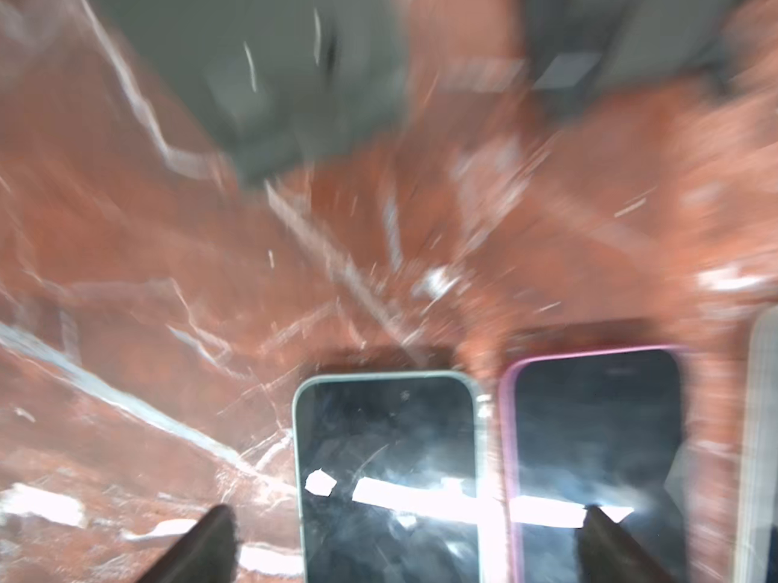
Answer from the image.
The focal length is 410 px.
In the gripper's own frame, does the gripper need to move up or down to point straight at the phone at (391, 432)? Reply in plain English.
Move down.
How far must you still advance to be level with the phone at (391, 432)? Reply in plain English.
I'd say 2.3 inches.
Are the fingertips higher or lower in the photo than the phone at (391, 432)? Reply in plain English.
The fingertips are lower in the photo.
